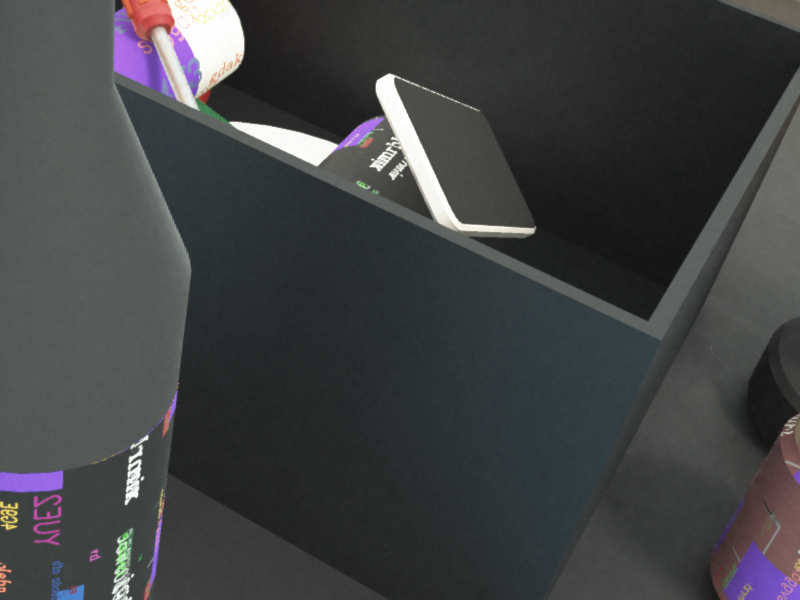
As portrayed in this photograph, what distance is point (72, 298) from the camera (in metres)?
0.254

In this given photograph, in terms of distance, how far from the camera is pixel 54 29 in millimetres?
230

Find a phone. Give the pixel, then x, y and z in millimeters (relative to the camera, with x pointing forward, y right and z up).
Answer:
(455, 162), at (489, 24, 59)

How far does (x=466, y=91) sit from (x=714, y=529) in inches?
11.37

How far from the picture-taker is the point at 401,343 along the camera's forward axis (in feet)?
1.267

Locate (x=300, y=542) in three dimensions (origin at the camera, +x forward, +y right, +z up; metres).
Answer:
(0.463, -0.040, -0.099)

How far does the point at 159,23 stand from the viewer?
49.7 cm

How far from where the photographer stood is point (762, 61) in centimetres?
57.9

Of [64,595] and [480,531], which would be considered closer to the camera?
[64,595]

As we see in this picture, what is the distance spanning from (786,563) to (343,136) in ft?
1.287

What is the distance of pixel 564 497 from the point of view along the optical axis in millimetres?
386

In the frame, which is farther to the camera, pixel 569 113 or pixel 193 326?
pixel 569 113

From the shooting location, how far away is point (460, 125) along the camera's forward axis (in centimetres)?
52.9

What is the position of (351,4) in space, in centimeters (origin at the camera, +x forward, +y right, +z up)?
(67.4, -2.9, 17.5)

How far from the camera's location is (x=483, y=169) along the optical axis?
531 millimetres

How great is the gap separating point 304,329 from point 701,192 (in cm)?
30.9

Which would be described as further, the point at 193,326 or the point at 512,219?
the point at 512,219

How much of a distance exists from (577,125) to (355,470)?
0.969 ft
